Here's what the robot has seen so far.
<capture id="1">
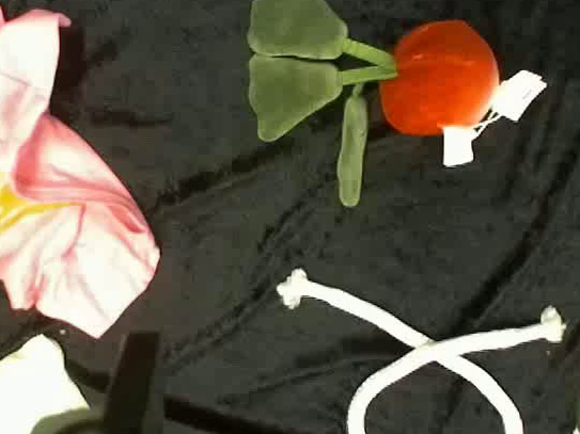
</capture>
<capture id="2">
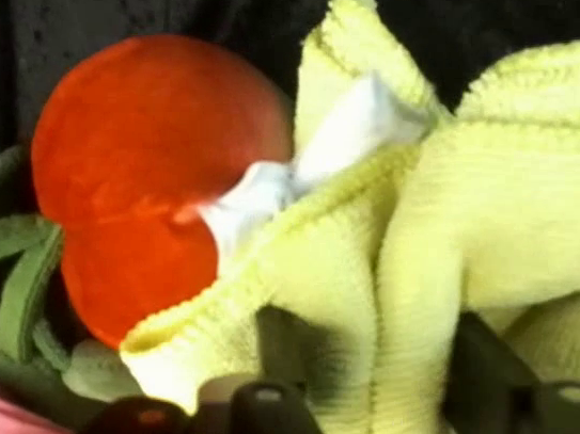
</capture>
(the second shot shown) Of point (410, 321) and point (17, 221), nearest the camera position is point (410, 321).
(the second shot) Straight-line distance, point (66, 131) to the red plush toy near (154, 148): 2cm.
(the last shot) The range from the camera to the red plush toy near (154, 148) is 16cm.
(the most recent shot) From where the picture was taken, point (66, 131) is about 17cm away.
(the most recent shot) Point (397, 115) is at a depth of 16cm.
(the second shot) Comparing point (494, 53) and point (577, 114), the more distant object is point (494, 53).
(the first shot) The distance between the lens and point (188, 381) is 70cm.
